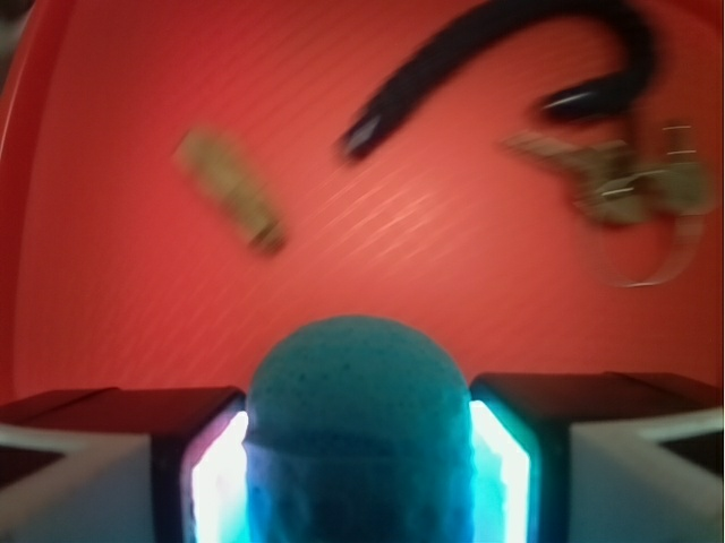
From the look of it, pixel (581, 360) is 0.165m from the camera.
The estimated depth of pixel (459, 330) from the camera is 0.168m.
From the look of it, pixel (256, 127) is 0.172m from the camera.
The camera sees pixel (404, 109) at a depth of 0.169m.
Looking through the camera, pixel (198, 355) is about 0.171m away.
From the look of it, pixel (290, 207) is 0.172m from the camera.
In the real scene, pixel (198, 355) and pixel (581, 360) are separated by 0.176m, point to point.
Pixel (237, 240) lies at roughly 0.172m from the camera.
